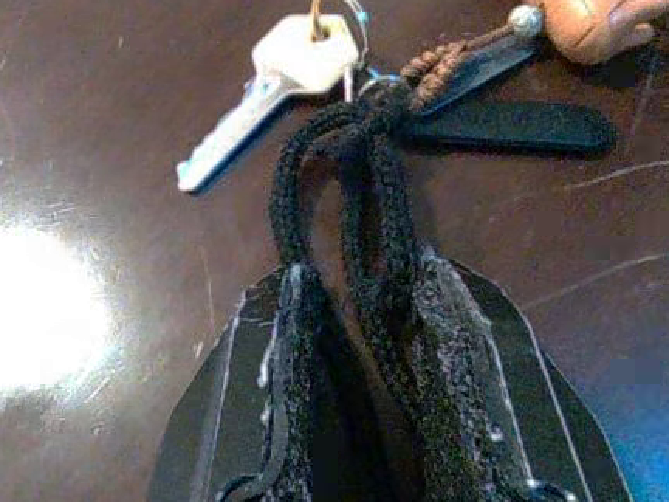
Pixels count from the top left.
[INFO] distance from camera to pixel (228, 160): 128 millimeters
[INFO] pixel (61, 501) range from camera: 104 millimeters
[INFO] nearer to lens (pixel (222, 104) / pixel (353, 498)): pixel (353, 498)
